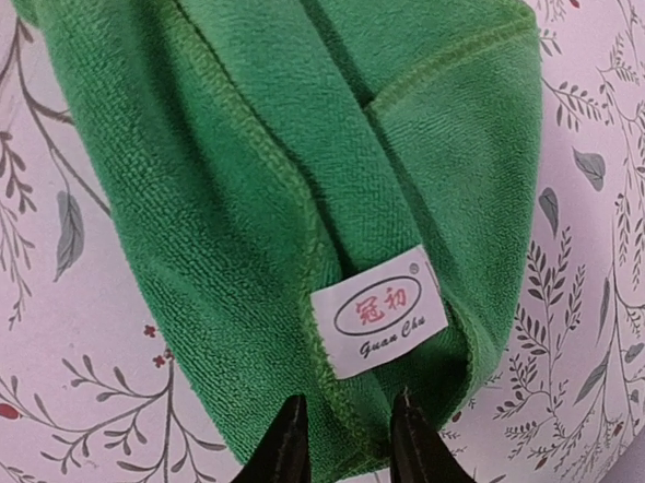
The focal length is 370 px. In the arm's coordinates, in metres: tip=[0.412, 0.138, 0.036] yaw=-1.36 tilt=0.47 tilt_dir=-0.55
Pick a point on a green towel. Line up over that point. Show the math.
Green towel: pixel (295, 121)
Going straight down, the gripper lands at: (321, 364)
Gap right in the image ≈ -0.010 m
Gap up in the image ≈ 0.077 m
Image right, in the arm's axes = (cos(yaw), sin(yaw)) = (cos(-1.36), sin(-1.36)) = (0.209, -0.978)
Image up, in the arm's axes = (-sin(yaw), cos(yaw)) = (0.978, 0.209)
Move = gap right · image right + gap up · image up = -0.010 · (0.209, -0.978) + 0.077 · (0.978, 0.209) = (0.073, 0.026) m
Goal = tip + move = (0.412, 0.138) + (0.073, 0.026) = (0.485, 0.164) m
Length of the move = √(0.073² + 0.026²) = 0.077 m
Lined up before moving (within 0.02 m)? 0.077 ≥ 0.02, so no
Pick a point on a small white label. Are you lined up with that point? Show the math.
Small white label: pixel (378, 314)
Going straight down, the gripper lands at: (321, 364)
Gap right in the image ≈ 0.008 m
Gap up in the image ≈ 0.028 m
Image right, in the arm's axes = (cos(yaw), sin(yaw)) = (cos(-1.36), sin(-1.36)) = (0.209, -0.978)
Image up, in the arm's axes = (-sin(yaw), cos(yaw)) = (0.978, 0.209)
Move = gap right · image right + gap up · image up = 0.008 · (0.209, -0.978) + 0.028 · (0.978, 0.209) = (0.029, -0.002) m
Goal = tip + move = (0.412, 0.138) + (0.029, -0.002) = (0.441, 0.136) m
Length of the move = √(0.029² + (-0.002)²) = 0.029 m
Lined up (within 0.02 m)? 0.029 ≥ 0.02, so no
